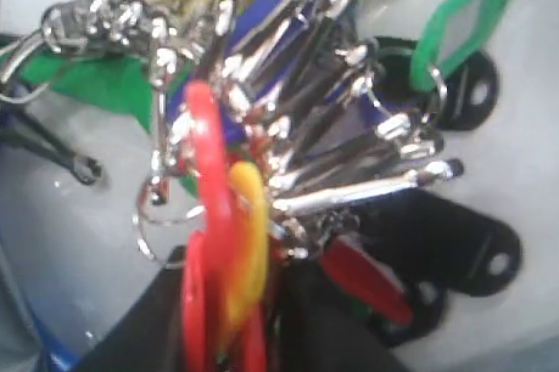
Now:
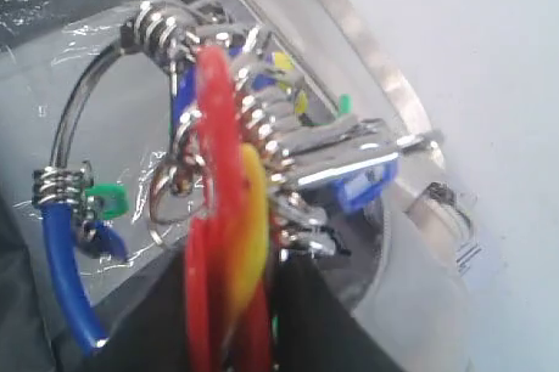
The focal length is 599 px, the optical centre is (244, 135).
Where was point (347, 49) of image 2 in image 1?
out of view
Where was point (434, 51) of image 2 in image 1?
out of view
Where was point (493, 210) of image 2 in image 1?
out of view
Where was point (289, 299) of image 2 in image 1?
on the gripper
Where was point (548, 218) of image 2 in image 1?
out of view
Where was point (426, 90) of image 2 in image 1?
out of view
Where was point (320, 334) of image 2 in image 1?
on the gripper
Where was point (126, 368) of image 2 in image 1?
on the gripper
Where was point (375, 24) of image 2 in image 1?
out of view
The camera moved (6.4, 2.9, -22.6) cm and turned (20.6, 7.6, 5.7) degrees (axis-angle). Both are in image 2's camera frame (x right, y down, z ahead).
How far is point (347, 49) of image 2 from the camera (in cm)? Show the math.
Same point in image 1: out of view, so can't triangulate
Estimated depth ≈ 47.0 cm
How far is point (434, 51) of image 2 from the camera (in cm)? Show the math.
Same point in image 1: out of view, so can't triangulate
Estimated depth ≈ 47.7 cm
